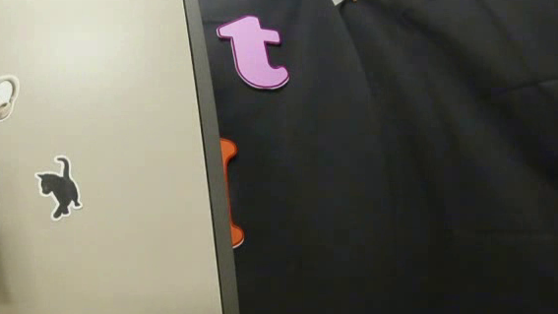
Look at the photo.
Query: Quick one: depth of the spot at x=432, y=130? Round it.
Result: I'd estimate 85 centimeters.
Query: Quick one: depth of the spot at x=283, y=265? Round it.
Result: I'd estimate 78 centimeters.
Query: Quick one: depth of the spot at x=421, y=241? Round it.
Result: I'd estimate 84 centimeters.
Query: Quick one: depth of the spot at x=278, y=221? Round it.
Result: I'd estimate 80 centimeters.
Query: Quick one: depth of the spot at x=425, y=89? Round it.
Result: I'd estimate 87 centimeters.
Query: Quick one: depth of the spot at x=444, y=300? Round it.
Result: I'd estimate 75 centimeters.
